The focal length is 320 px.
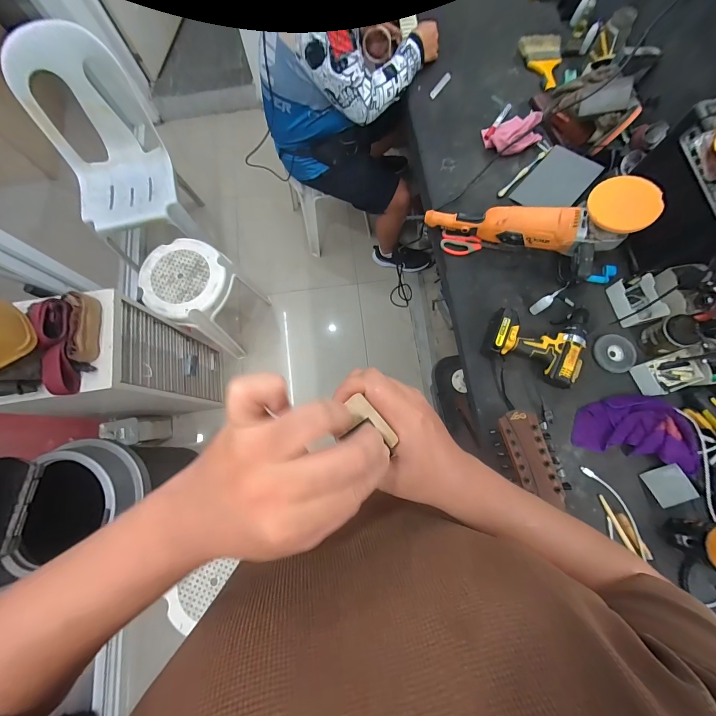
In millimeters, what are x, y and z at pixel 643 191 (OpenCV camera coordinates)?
(540, -315, 610)

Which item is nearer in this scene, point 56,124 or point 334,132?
point 334,132

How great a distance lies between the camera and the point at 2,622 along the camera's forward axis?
0.21 metres

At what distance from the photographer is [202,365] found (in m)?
1.33

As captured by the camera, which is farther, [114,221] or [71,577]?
[114,221]

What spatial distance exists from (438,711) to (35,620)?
25.3 cm

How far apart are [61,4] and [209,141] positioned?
69.0 centimetres

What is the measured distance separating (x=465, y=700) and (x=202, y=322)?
127.6 centimetres

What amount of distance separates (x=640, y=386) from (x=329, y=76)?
1073 millimetres

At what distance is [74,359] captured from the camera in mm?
807

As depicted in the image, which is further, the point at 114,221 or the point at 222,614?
the point at 114,221

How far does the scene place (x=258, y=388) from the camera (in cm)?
18.3

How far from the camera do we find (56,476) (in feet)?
3.12

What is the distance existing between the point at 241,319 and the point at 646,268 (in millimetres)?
1505

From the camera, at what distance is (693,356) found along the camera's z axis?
0.71m

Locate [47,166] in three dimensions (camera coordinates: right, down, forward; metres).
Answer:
(-1.551, -0.955, 1.604)

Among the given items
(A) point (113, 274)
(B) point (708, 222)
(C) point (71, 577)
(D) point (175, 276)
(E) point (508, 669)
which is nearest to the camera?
(E) point (508, 669)

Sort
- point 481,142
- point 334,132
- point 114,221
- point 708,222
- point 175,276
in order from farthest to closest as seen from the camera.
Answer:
point 114,221
point 175,276
point 334,132
point 481,142
point 708,222

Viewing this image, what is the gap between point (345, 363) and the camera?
161.8cm

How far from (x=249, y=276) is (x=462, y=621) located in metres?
1.71

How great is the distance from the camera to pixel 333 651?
19.2cm

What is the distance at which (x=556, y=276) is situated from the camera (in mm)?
797

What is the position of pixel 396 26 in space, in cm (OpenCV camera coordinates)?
(11.8, -102.7, 99.7)
